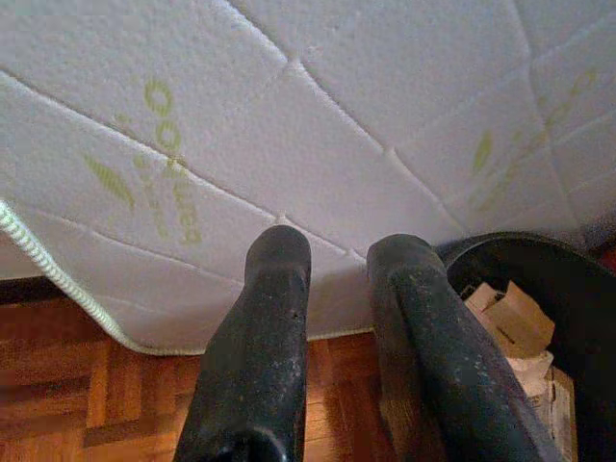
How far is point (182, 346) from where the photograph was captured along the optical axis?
0.581m

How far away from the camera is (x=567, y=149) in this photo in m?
0.337

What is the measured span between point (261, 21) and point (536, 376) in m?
0.533

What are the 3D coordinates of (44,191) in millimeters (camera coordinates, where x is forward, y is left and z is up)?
(267, 184, 28)

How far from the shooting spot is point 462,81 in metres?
0.252

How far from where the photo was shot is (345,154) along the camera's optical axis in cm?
29.0

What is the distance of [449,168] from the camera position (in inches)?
12.97

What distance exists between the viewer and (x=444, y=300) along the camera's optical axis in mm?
68

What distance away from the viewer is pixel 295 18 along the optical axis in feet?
0.650

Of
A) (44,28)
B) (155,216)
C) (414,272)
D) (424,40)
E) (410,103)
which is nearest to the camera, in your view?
(414,272)

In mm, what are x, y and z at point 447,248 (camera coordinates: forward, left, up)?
(455, -160, -20)

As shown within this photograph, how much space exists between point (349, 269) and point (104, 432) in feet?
1.399

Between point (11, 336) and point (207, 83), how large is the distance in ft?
1.997

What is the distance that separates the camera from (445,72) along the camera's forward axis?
24.3 centimetres

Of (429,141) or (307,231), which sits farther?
(307,231)

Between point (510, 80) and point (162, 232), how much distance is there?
290 mm

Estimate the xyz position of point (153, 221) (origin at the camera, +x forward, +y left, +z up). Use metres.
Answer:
(0.318, 0.129, 0.008)

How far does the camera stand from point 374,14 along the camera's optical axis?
8.03 inches

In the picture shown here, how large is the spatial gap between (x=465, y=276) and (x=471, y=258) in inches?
1.25

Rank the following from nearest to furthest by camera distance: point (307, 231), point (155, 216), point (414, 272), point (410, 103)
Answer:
point (414, 272), point (410, 103), point (155, 216), point (307, 231)

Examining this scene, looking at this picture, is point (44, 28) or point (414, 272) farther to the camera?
point (44, 28)

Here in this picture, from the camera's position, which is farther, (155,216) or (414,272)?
(155,216)

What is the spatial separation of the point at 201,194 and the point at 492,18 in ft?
0.735
